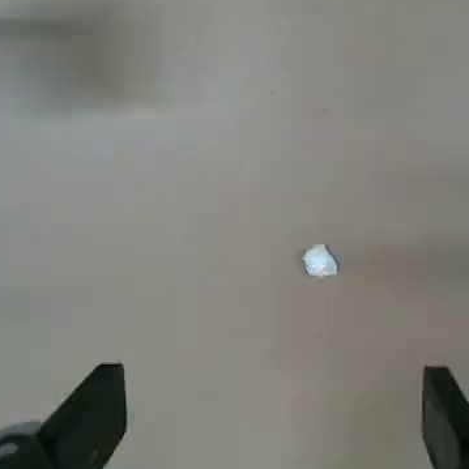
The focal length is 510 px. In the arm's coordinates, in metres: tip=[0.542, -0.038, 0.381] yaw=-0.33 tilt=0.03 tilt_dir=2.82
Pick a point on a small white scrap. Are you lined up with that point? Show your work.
Small white scrap: pixel (320, 264)
Spot straight below the gripper: (312, 212)
Error right in the picture ≈ 0.008 m
Error up in the picture ≈ -0.053 m
Picture right, in the arm's axes = (cos(yaw), sin(yaw)) = (cos(-0.33), sin(-0.33)) = (0.946, -0.324)
Picture up, in the arm's axes = (-sin(yaw), cos(yaw)) = (0.324, 0.946)
Move = error right · picture right + error up · picture up = 0.008 · (0.946, -0.324) + (-0.053) · (0.324, 0.946) = (-0.010, -0.053) m
New position = tip + move = (0.542, -0.038) + (-0.010, -0.053) = (0.532, -0.091) m
Distance to move = √((-0.010)² + (-0.053)²) = 0.054 m
Lined up (within 0.02 m)? 0.054 ≥ 0.02, so no
